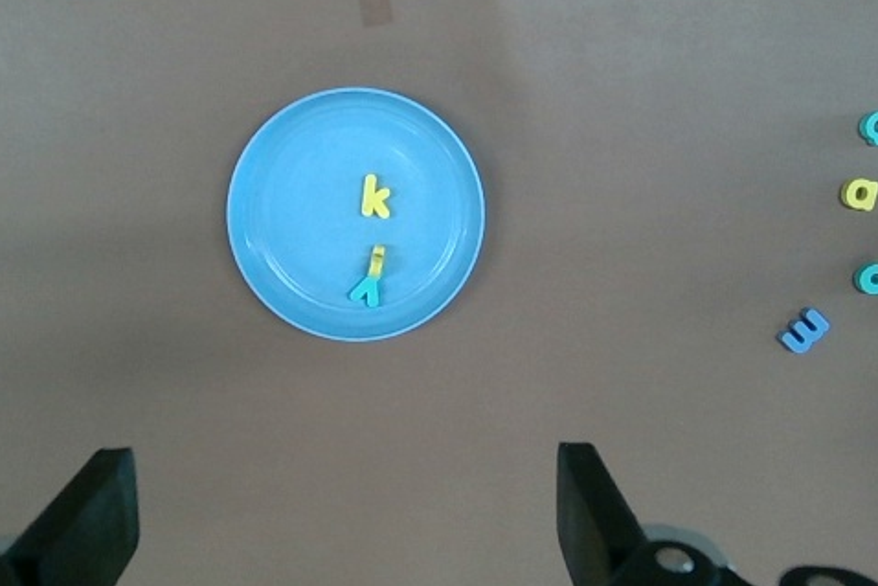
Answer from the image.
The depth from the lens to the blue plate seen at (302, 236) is 57 centimetres.
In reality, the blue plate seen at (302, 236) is 20 centimetres wide.
